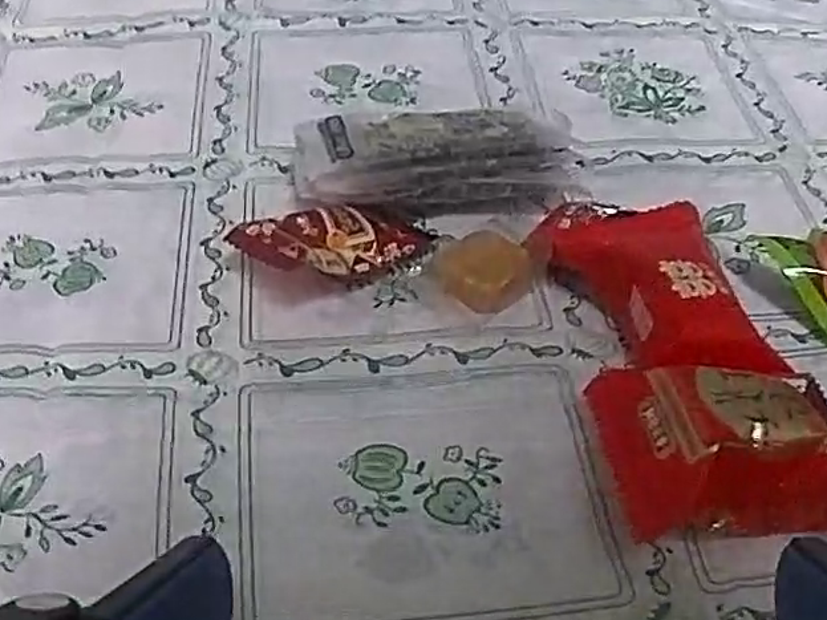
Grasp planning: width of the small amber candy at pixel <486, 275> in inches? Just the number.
1.1
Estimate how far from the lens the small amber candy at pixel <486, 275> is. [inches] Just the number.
10.9
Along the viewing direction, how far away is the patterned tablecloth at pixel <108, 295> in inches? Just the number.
10.4
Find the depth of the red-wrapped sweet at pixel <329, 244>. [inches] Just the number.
10.5
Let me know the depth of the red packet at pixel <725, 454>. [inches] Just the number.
8.2
